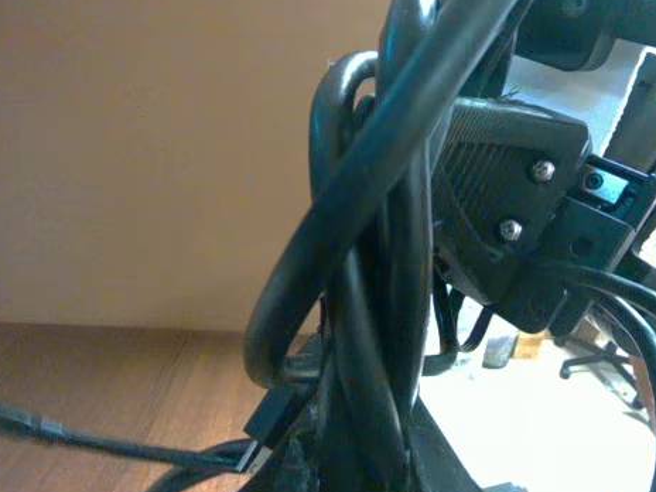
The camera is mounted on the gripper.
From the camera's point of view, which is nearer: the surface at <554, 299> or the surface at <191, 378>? the surface at <554, 299>
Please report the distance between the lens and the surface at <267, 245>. 847 mm
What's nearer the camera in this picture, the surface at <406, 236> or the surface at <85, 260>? the surface at <406, 236>
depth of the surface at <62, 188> 803 mm
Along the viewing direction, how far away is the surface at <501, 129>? 131 mm
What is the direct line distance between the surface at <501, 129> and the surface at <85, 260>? 856 mm
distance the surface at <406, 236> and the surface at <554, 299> 102 mm
